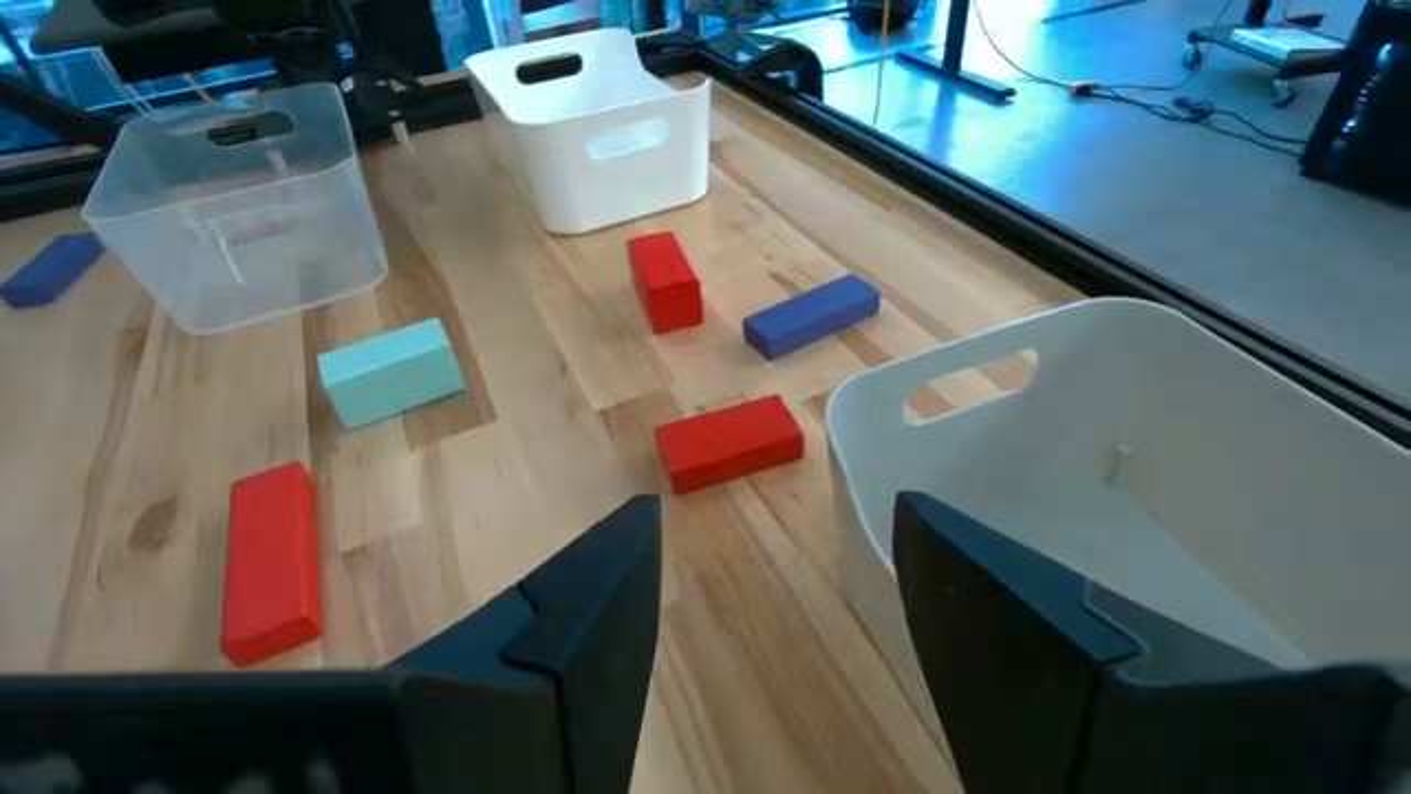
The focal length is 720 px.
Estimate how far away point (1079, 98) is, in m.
3.083
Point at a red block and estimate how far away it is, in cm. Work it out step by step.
Location: (717, 444)
Edges: (663, 461), (797, 423)
Size in pixels = √((797 - 663)² + (461 - 423)²) = 139 px
True size ≈ 6.1 cm
Distance = focal length · true size / size in pixels = 720 · 6.1 / 139 = 31.6 cm
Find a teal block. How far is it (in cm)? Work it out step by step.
Location: (393, 371)
Edges: (378, 337), (402, 410)
Size in pixels = √((402 - 378)² + (410 - 337)²) = 77 px
True size ≈ 3.8 cm
Distance = focal length · true size / size in pixels = 720 · 3.8 / 77 = 35.5 cm
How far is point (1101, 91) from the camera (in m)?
3.076
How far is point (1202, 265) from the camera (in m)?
2.048
